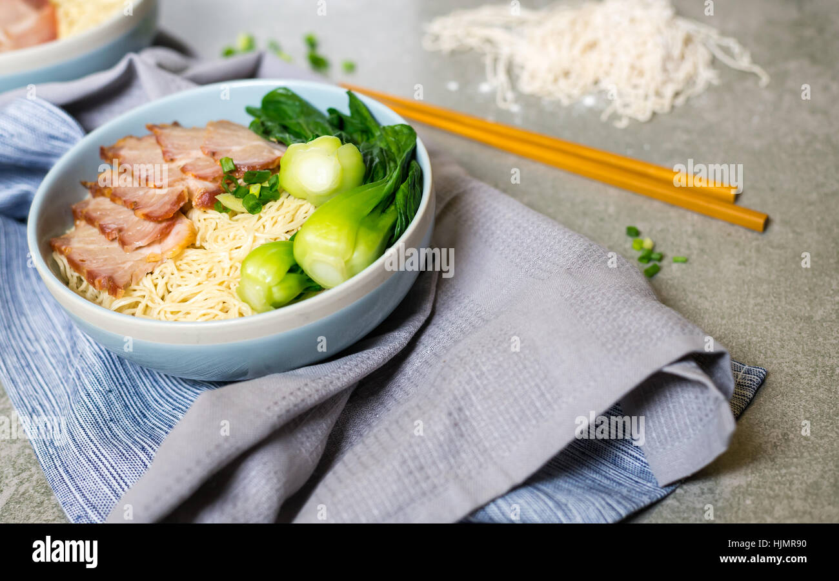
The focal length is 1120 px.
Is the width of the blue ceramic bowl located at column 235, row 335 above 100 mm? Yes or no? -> yes
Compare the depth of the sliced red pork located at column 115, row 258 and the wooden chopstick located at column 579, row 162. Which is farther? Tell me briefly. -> Probably the wooden chopstick.
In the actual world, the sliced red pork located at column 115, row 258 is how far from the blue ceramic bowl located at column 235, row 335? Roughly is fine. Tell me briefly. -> Around 82 mm.
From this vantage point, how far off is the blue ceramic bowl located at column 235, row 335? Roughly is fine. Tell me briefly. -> Roughly 443 mm.
